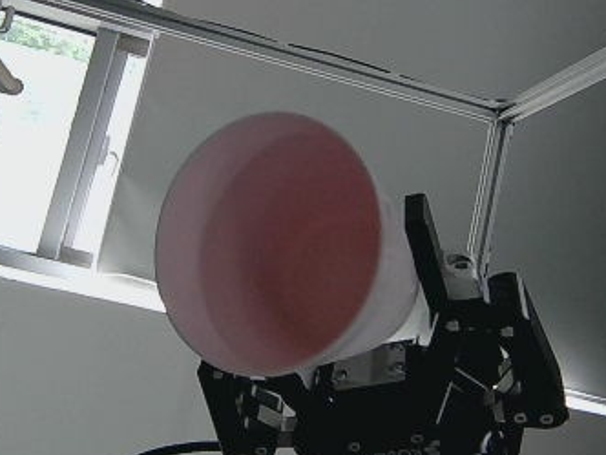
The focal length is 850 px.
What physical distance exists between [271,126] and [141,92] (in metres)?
2.41

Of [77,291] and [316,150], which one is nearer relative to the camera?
[316,150]

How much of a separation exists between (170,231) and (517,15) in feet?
9.10

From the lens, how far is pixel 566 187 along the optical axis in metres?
2.84

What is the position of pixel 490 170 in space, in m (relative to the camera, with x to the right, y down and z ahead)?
(0.334, -0.102, 1.518)

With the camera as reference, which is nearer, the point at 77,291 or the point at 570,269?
the point at 77,291

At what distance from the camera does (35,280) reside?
249.7 centimetres

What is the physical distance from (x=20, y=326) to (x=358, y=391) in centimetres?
229.3

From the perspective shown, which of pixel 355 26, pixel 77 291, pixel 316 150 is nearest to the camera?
pixel 316 150

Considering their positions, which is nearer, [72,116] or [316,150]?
[316,150]

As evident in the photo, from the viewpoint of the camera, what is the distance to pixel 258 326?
1.049 ft

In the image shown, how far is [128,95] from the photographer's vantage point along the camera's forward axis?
9.161 ft

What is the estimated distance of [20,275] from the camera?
8.183 ft

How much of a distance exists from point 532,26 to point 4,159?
1.81 m

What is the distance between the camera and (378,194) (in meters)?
0.28

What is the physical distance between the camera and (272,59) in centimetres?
146.7

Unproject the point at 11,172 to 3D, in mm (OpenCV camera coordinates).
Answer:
(-944, -178, 2740)

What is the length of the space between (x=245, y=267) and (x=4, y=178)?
2596 millimetres

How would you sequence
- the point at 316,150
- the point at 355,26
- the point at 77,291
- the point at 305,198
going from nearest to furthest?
the point at 316,150
the point at 305,198
the point at 77,291
the point at 355,26

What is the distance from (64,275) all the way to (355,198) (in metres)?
2.37

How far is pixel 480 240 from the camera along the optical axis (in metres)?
1.50

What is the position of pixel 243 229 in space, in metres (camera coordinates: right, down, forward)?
(-0.022, 0.001, 0.322)

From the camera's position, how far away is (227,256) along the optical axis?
1.044 ft
